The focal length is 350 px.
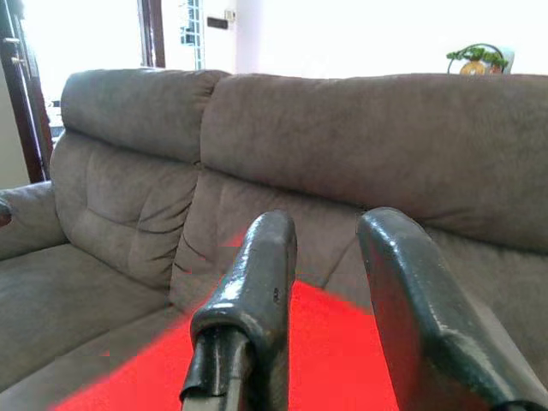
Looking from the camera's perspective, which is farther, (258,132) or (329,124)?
(258,132)

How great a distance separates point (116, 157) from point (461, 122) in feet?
2.690

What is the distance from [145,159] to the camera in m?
0.871

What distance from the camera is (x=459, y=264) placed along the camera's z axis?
43.7 centimetres

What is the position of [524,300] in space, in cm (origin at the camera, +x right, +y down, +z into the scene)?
(29.3, 11.5, 39.8)

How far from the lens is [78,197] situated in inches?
38.51

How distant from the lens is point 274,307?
0.060m

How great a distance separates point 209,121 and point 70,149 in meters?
0.571

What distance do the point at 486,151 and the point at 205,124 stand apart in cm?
52.1

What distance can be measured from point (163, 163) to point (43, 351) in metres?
0.448

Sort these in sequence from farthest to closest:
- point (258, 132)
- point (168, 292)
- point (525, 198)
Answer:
point (168, 292)
point (258, 132)
point (525, 198)

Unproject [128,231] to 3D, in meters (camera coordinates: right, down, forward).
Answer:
(-0.357, 0.074, 0.864)

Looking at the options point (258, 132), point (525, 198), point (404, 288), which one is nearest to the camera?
point (404, 288)

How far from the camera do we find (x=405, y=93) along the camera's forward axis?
464mm

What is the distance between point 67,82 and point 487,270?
115.9 centimetres

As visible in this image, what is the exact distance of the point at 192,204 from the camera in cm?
76.8

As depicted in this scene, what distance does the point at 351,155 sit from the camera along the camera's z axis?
0.507m

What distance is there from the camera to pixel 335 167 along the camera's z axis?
1.737ft

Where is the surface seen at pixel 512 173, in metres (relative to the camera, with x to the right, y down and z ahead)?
(0.279, -0.033, 0.398)

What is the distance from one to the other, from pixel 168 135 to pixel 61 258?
0.453 meters

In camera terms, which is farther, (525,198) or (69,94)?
(69,94)

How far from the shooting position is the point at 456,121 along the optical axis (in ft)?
1.393

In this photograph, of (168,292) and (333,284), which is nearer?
(333,284)
